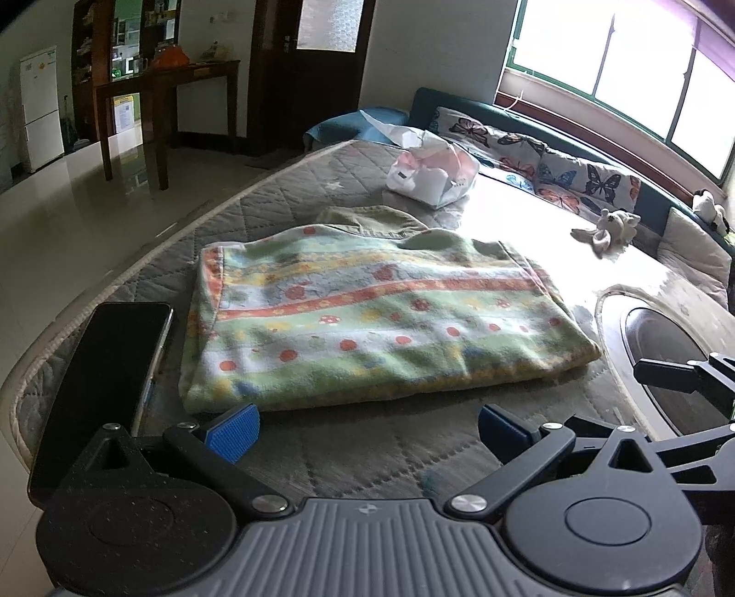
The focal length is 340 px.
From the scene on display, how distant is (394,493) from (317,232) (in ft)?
0.695

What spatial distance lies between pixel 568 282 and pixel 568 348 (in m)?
0.152

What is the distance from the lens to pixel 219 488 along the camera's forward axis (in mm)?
64

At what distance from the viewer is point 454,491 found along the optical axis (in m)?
0.170

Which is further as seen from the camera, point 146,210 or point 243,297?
point 146,210

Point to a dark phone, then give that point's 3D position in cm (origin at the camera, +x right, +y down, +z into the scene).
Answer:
[105,381], at (-16.8, 3.8, 16.6)

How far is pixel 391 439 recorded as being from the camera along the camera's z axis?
0.189 m

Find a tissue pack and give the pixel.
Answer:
(431,176)

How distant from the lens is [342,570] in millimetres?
42

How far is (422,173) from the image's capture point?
39.1 cm

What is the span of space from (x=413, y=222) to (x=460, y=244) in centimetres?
5.7

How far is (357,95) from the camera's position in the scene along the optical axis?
5.707 ft

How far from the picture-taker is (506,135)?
142.6cm

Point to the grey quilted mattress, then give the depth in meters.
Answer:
(368, 459), 0.179 meters

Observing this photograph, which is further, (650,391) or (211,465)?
(650,391)

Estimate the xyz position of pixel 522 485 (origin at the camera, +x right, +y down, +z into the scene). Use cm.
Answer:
(3.3, 3.5, 6.2)

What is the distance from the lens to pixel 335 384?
0.609ft

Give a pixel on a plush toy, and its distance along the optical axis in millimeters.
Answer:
(606,227), 462 millimeters

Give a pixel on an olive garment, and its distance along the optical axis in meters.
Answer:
(368, 216), 0.342 meters

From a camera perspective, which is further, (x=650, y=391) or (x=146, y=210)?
(x=146, y=210)

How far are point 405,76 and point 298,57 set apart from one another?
2.878 ft

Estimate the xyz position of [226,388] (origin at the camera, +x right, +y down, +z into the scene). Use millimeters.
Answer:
(-77, 36, 170)
